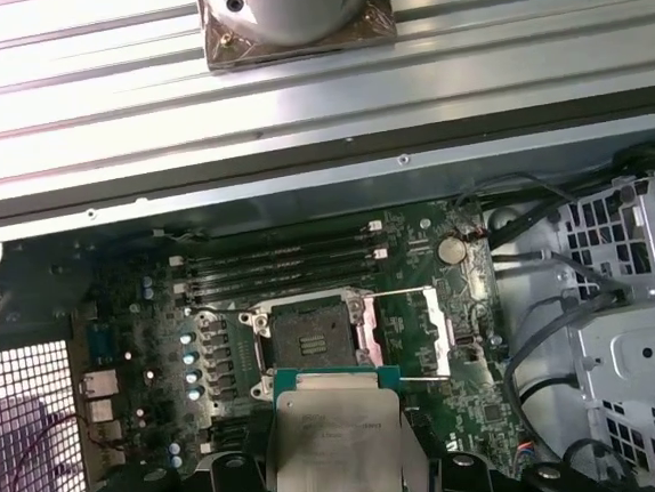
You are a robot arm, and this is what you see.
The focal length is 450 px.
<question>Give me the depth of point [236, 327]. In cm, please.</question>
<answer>33.6</answer>
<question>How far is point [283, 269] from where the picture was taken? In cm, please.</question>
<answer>33.9</answer>
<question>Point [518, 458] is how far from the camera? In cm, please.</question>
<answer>33.0</answer>
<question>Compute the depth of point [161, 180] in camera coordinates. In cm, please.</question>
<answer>19.5</answer>
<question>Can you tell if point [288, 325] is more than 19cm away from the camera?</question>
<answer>yes</answer>
